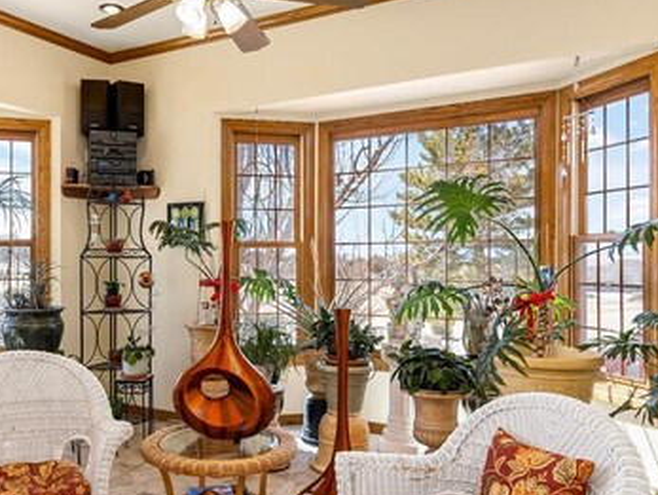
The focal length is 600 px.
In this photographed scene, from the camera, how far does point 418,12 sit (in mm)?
3862

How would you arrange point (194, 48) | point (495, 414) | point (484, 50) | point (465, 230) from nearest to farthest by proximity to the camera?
point (495, 414) → point (465, 230) → point (484, 50) → point (194, 48)

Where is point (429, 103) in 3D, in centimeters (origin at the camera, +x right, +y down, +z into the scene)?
(67, -101, 438)

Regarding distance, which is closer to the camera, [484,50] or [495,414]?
[495,414]

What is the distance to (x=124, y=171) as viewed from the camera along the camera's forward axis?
4.44 m

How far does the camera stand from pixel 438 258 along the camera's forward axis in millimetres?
4373

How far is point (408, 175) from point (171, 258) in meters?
1.88

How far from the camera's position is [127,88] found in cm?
448

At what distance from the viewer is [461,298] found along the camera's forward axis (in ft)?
10.4

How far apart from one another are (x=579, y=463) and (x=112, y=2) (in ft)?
11.9

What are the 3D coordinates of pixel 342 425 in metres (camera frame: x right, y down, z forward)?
(0.04, 0.67, 2.28)

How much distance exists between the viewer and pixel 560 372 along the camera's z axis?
2957 millimetres

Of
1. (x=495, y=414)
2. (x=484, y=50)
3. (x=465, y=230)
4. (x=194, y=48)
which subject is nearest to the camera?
(x=495, y=414)

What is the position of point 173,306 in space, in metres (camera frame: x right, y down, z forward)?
(-1.21, 0.46, 4.47)

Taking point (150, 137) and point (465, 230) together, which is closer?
point (465, 230)

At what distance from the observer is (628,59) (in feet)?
11.9

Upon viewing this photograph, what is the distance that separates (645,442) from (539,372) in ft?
3.38

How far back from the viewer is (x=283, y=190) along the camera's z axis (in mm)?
4664

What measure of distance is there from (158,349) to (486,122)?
2914 mm

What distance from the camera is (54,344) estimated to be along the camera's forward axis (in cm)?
367

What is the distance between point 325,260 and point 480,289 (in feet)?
4.54

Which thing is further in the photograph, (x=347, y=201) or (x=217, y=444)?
(x=347, y=201)

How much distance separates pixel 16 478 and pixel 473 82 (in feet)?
11.2
